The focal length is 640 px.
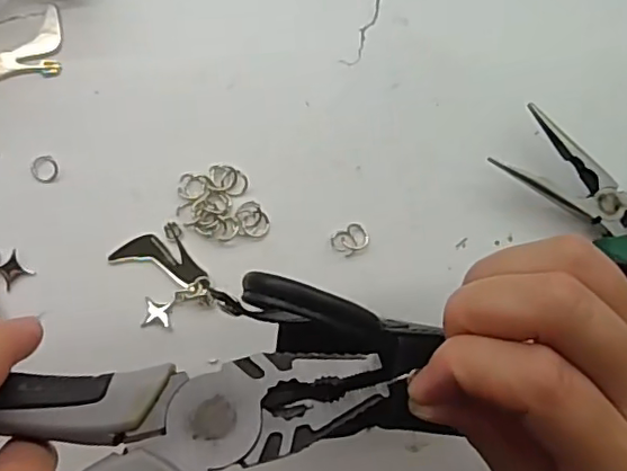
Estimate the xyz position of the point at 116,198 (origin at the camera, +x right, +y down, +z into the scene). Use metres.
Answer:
(-0.092, -0.017, 0.299)

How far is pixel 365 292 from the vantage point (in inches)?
11.68

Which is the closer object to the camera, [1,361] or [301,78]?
[1,361]

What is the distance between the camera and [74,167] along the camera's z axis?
0.987 ft

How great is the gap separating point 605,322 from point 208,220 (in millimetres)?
186

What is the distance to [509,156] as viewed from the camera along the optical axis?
1.007ft

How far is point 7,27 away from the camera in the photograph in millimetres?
307

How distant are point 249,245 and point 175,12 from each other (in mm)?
121

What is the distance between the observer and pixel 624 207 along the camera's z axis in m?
0.293

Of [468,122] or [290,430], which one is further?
[468,122]

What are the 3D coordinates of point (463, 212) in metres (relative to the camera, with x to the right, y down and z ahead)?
(0.072, -0.011, 0.305)

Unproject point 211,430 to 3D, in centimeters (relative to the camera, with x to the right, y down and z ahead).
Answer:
(-2.8, 5.4, 17.6)

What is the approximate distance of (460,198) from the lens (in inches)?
12.05

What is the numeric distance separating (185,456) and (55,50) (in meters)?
0.221

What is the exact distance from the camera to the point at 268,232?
30.0 centimetres

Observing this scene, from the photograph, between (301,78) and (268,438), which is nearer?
(268,438)

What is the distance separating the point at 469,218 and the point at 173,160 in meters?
0.144

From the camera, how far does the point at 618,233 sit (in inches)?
11.40

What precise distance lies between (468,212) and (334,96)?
86 millimetres

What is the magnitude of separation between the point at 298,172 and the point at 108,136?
92mm

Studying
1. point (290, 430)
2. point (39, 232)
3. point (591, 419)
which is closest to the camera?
point (591, 419)

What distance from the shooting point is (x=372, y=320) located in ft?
0.668

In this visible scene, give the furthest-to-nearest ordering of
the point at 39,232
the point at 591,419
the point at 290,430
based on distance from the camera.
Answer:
1. the point at 39,232
2. the point at 290,430
3. the point at 591,419
